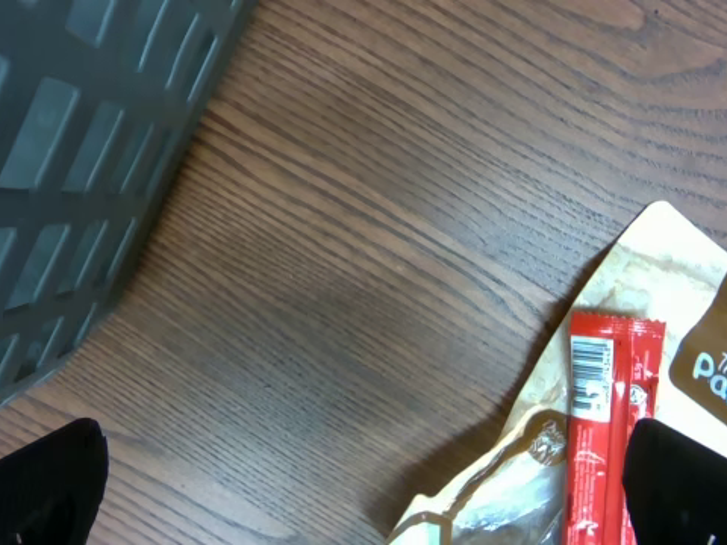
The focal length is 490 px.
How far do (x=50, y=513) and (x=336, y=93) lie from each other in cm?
18.9

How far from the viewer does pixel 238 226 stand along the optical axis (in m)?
0.228

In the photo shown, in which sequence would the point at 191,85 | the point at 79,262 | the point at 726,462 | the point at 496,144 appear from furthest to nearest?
1. the point at 496,144
2. the point at 191,85
3. the point at 79,262
4. the point at 726,462

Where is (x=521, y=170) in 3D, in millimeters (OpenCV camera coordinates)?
(70, -45, 217)

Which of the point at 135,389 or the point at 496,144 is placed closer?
the point at 496,144

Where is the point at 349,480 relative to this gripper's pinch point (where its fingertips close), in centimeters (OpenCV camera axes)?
(-0.5, 6.6, 14.0)

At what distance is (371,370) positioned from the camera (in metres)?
0.230

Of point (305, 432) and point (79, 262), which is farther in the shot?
point (305, 432)

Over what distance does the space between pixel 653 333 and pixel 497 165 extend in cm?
9.3

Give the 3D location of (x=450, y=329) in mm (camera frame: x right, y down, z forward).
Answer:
(40, 26, 225)

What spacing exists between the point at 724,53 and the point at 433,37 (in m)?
0.123

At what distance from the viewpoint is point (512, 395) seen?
0.742ft

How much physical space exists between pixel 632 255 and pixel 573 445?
0.085m

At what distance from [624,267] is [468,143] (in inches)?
3.37

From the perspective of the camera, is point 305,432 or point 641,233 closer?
point 641,233

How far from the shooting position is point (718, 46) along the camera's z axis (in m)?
0.208

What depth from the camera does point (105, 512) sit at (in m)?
0.246

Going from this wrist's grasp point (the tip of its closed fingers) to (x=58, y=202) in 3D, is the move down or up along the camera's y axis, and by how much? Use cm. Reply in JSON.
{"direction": "up", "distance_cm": 5.4}

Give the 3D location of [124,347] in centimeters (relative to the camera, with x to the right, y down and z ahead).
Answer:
(-11.6, 3.6, 23.7)

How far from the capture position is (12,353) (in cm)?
15.8

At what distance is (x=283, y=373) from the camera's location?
0.233 m

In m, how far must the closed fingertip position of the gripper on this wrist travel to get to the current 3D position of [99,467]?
0.048

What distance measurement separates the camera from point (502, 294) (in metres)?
0.222

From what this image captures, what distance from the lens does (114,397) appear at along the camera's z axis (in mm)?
240

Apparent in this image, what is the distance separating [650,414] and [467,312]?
0.082m

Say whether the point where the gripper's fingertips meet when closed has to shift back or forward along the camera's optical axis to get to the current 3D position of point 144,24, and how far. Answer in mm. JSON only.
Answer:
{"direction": "forward", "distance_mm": 42}

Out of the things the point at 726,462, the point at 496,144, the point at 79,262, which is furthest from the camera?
the point at 496,144
